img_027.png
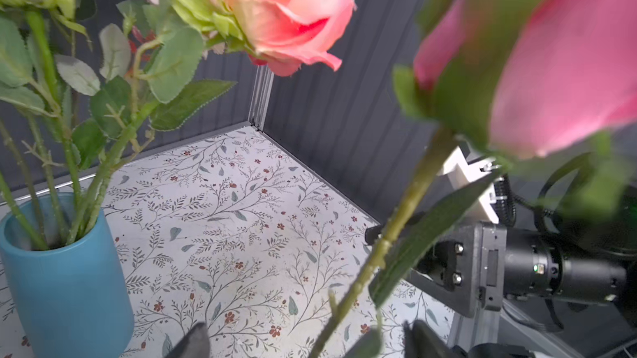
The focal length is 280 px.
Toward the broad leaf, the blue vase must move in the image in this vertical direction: up.
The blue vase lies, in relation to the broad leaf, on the left side of it in the image.
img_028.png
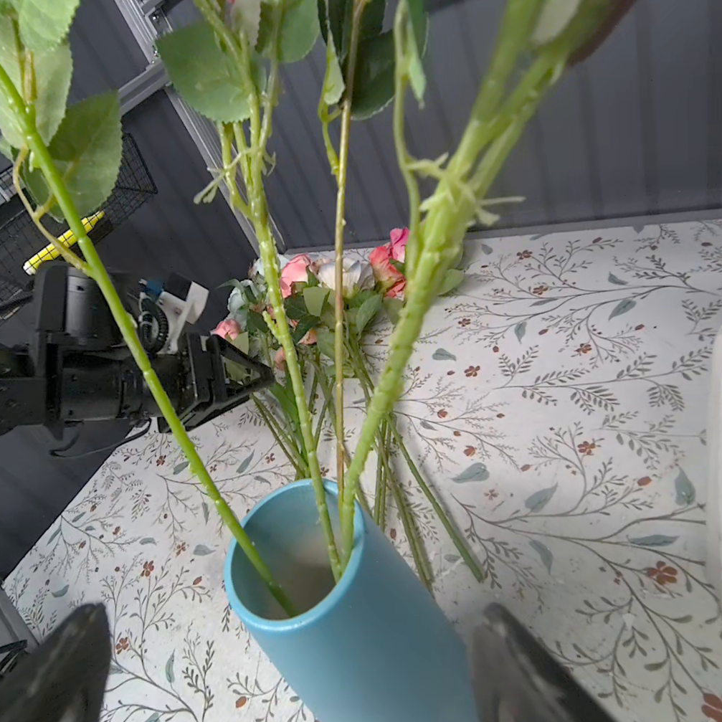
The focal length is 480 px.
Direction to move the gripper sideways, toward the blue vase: right.
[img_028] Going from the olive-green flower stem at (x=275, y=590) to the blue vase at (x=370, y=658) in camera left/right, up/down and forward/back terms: 1.7 inches to the right, 0.5 inches down and 1.4 inches back.
